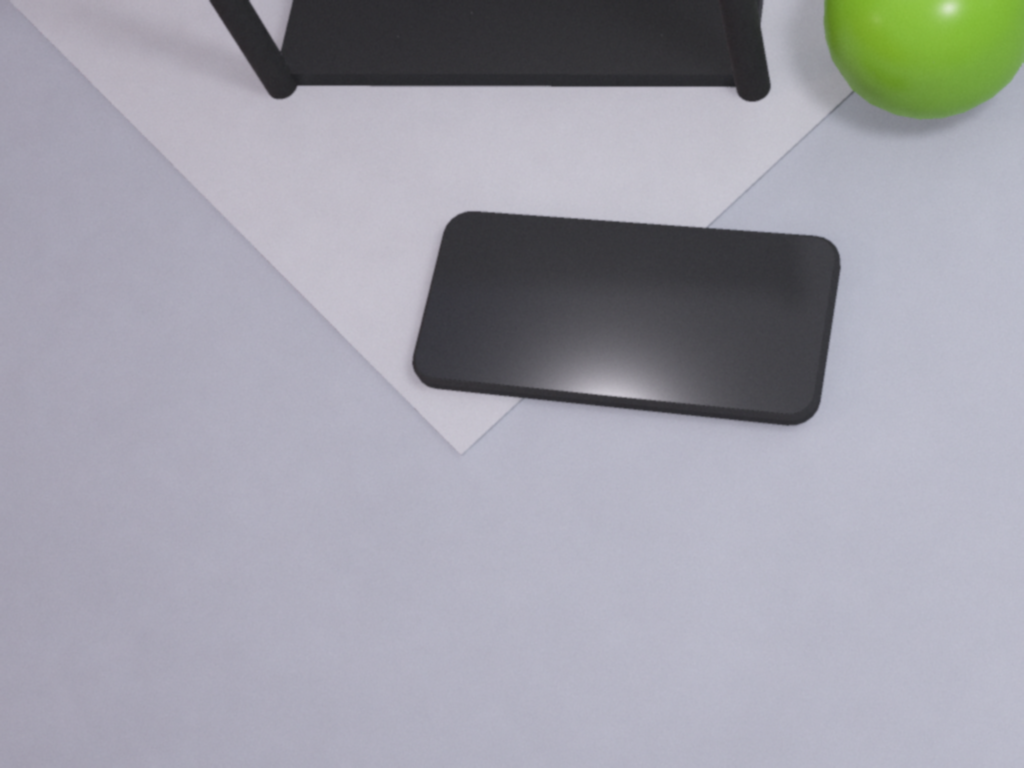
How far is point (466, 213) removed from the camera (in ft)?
2.257

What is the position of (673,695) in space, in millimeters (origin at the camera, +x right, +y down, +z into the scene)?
(56, 108, 601)

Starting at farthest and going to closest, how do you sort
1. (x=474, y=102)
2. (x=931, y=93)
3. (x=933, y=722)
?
(x=474, y=102) → (x=931, y=93) → (x=933, y=722)

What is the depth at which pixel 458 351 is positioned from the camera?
0.664 meters

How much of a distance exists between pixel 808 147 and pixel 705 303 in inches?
3.18

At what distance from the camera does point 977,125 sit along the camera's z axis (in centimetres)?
66.3

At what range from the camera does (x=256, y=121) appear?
741 millimetres

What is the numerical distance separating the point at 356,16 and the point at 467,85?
0.198ft

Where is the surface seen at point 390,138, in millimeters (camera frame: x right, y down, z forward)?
(-50, -102, 721)

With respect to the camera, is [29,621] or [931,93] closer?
[931,93]

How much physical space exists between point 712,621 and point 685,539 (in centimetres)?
3.2

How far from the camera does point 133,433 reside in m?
0.694

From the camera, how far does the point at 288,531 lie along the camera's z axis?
2.168ft

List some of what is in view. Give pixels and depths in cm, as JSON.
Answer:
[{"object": "phone", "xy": [631, 316], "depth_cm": 65.3}]

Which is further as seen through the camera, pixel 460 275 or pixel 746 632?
pixel 460 275

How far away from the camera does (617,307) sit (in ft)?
2.151

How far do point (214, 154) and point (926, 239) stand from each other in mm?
299

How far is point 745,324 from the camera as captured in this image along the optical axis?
0.641 m
